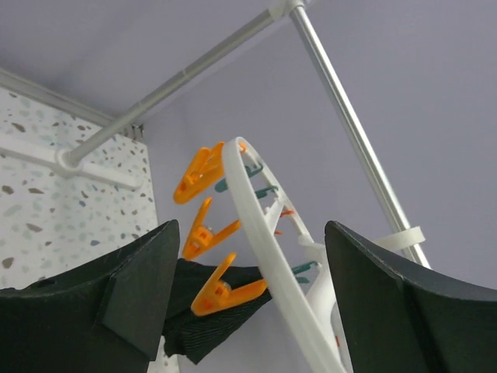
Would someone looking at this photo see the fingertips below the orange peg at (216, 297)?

no

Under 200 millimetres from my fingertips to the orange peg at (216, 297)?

yes

